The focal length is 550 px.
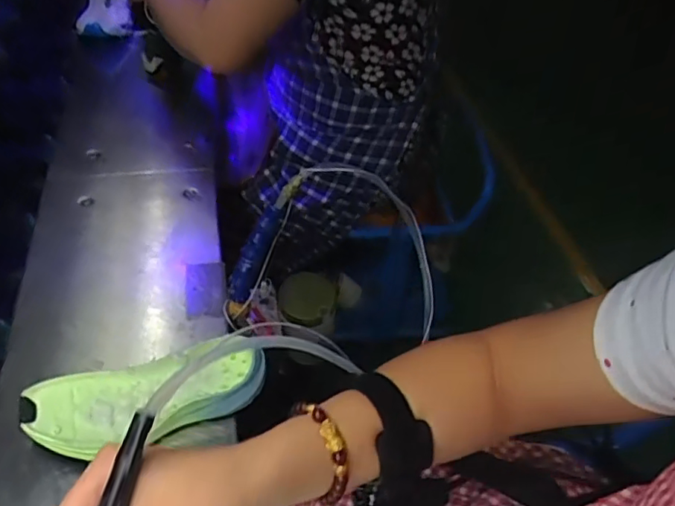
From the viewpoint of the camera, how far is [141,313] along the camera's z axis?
65.9 cm

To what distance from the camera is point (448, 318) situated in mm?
1625

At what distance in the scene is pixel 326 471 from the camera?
0.303 meters

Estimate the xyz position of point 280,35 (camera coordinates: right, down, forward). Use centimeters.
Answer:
(-9.0, -34.6, 88.0)

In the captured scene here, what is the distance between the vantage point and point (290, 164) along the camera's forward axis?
1015 millimetres

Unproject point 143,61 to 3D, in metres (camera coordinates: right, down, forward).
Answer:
(-0.358, -0.354, 1.023)

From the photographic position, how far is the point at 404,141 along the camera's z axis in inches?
38.08

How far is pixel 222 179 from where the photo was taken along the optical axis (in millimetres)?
1018

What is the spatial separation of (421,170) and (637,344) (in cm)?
84.2

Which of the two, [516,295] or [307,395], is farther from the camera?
[516,295]

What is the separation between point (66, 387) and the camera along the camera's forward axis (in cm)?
54.7

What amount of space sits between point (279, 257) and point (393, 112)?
46.3cm

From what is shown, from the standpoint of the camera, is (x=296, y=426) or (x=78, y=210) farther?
(x=78, y=210)

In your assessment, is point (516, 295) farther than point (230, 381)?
Yes

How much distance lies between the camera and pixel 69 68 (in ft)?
3.563

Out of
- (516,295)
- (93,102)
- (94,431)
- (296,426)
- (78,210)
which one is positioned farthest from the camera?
(516,295)

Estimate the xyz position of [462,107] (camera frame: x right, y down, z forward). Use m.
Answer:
(0.242, -0.282, 1.074)

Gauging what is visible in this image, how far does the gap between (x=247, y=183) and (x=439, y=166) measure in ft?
1.278

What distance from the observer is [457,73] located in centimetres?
97.9

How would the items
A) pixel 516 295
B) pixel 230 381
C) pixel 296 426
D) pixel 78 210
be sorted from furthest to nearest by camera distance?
1. pixel 516 295
2. pixel 78 210
3. pixel 230 381
4. pixel 296 426

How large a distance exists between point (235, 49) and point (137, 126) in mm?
218

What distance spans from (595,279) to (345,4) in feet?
4.546

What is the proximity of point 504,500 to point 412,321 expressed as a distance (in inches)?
37.55
